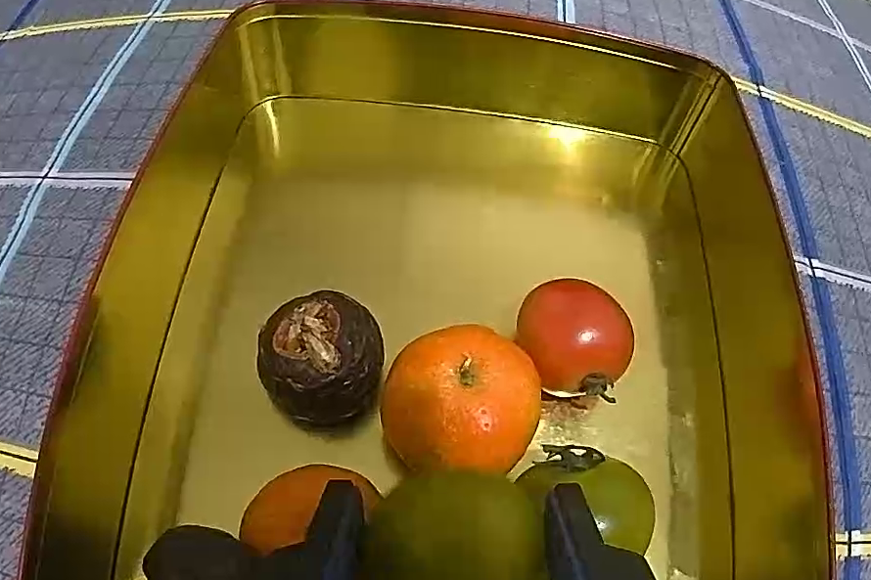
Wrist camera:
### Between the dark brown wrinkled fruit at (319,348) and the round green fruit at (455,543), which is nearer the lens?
The round green fruit

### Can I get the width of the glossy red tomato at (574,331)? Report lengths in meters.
Around 0.032 m

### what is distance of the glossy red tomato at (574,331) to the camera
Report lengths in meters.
Around 0.154 m

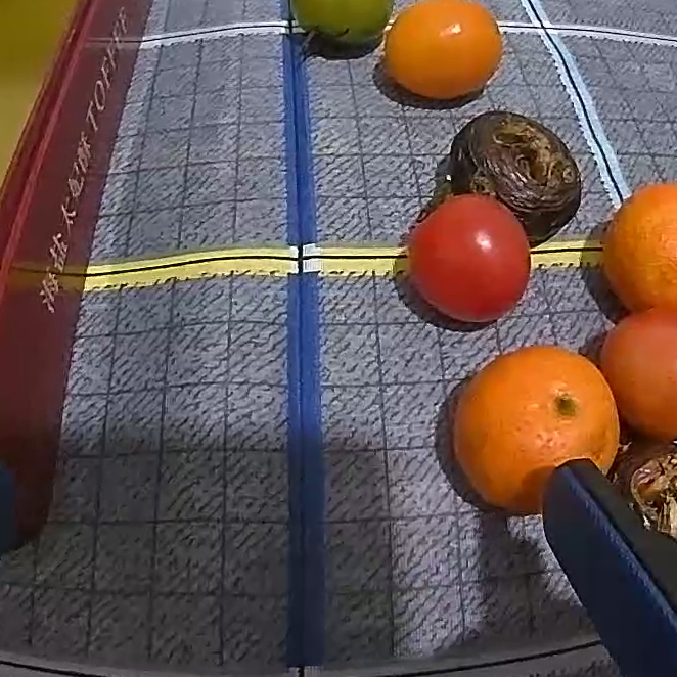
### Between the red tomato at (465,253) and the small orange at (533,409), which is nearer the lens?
The small orange

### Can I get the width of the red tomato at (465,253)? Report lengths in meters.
Around 0.030 m

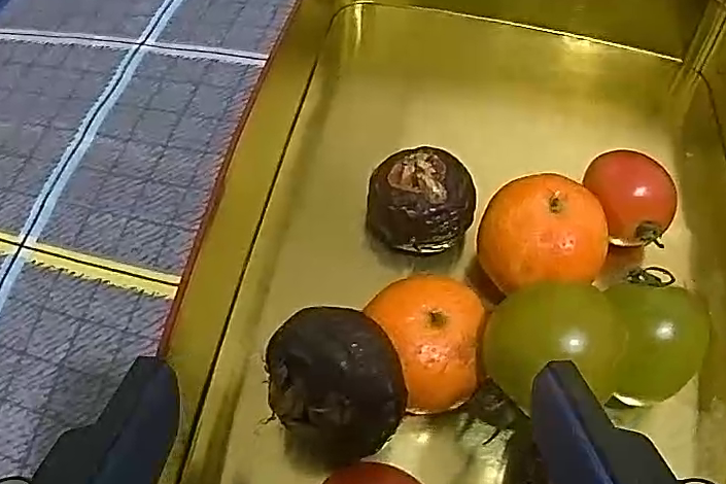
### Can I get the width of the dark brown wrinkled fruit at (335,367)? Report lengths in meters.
Around 0.032 m

